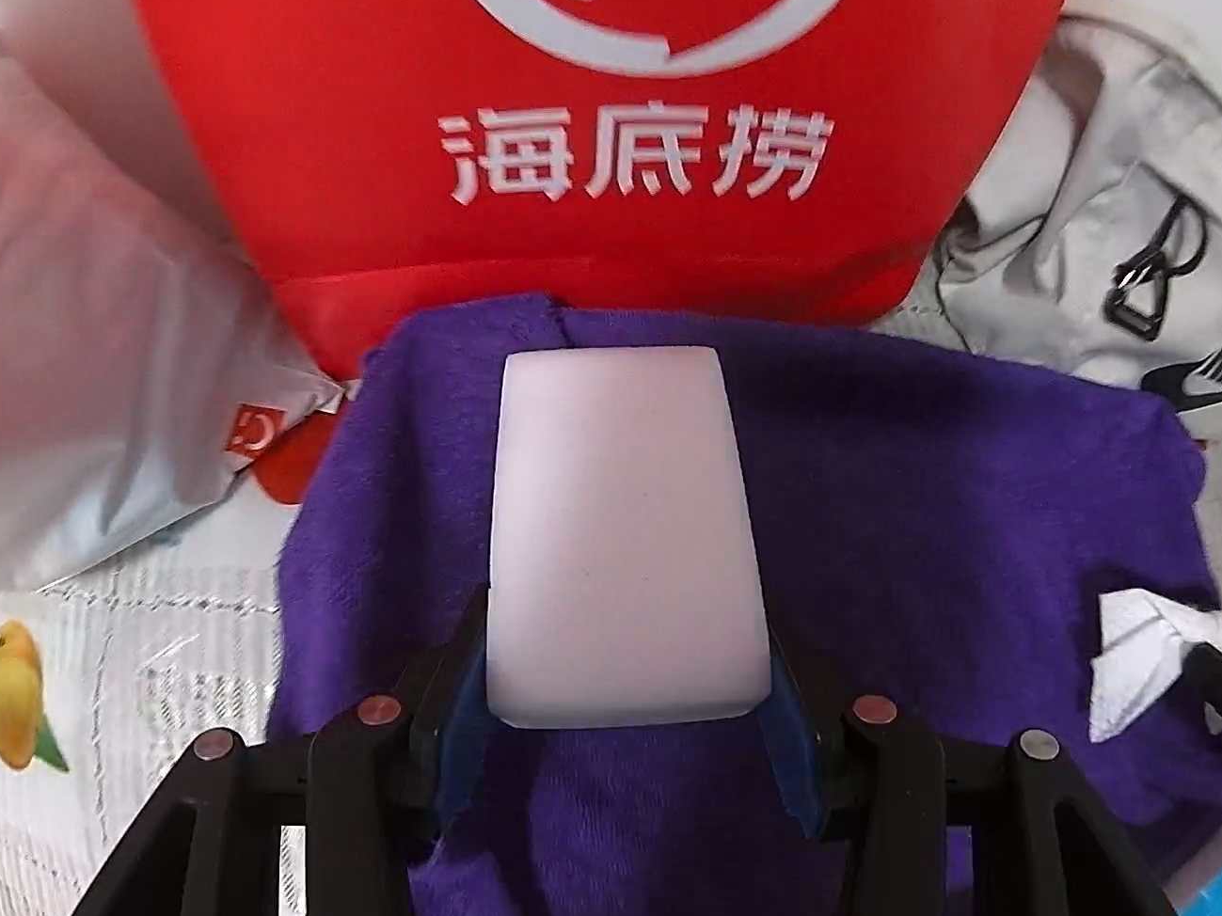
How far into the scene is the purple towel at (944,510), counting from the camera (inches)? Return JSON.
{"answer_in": 7.3}
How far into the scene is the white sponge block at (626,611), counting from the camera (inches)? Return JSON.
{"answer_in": 3.8}
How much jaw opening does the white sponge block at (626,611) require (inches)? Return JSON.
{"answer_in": 1.9}
